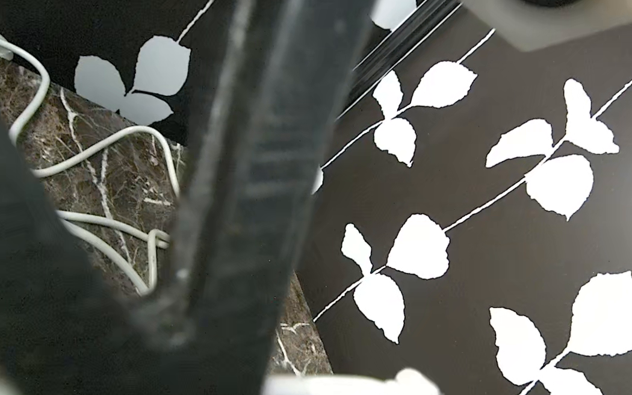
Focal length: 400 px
What is the Euclidean distance between the spot at (114, 3) and the spot at (44, 18) (cm)? Round it. Return JSON.
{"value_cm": 8}
What is the Euclidean distance between the spot at (389, 363) and the spot at (126, 165) (cm)? Round it. Return JSON.
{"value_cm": 43}
What is the Euclidean distance between the spot at (414, 261) and the spot at (605, 355) (cm)? Round it. Return JSON.
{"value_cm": 26}
Report the depth value at the spot at (126, 165). Measure in cm. Round it. Return JSON.
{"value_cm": 51}
